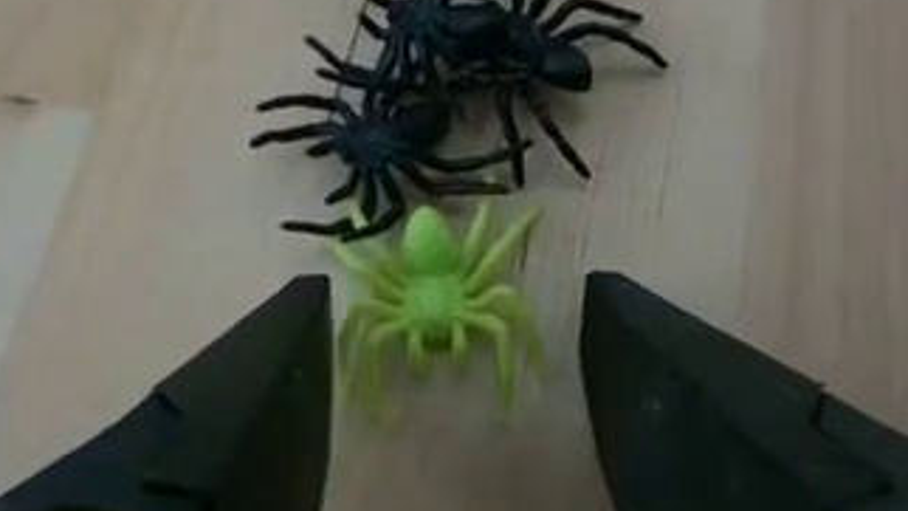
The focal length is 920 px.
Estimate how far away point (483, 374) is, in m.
0.108
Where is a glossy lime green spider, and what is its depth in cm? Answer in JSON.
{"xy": [435, 300], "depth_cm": 11.0}
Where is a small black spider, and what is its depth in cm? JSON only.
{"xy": [384, 136], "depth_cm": 11.9}
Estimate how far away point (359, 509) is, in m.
0.105
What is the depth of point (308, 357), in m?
0.088
